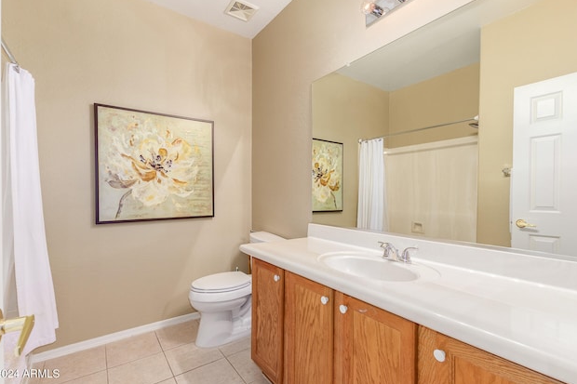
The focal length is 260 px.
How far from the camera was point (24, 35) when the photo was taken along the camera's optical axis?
177 cm

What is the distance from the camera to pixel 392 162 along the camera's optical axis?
1.51 m

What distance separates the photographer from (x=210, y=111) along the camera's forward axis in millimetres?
2500

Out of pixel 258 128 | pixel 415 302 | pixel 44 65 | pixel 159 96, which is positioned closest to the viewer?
pixel 415 302

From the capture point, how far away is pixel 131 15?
2126 millimetres

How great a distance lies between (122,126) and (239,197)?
1.16 meters

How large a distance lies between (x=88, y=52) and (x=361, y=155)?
2127 millimetres

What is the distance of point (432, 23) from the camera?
51.1 inches

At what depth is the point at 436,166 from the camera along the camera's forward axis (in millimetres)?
1300

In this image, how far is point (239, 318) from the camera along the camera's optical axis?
7.20 ft

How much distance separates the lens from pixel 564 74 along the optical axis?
3.00 feet

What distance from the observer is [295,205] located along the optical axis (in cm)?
215

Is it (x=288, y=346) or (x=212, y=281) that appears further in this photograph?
(x=212, y=281)

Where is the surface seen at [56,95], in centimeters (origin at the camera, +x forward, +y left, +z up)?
(186, 163, 68)

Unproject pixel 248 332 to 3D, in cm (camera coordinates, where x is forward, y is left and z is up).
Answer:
(216, 32, -116)

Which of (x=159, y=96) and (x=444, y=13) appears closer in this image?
(x=444, y=13)

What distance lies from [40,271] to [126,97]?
4.47 ft

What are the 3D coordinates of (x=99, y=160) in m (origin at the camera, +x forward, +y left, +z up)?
(1.99, 1.42, 0.24)

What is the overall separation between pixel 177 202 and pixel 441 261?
2.04 meters

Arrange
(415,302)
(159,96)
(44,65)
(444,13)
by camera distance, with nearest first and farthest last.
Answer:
1. (415,302)
2. (444,13)
3. (44,65)
4. (159,96)

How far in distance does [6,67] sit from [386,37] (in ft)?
6.69

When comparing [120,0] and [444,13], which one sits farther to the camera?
[120,0]

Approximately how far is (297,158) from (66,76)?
1.76 m
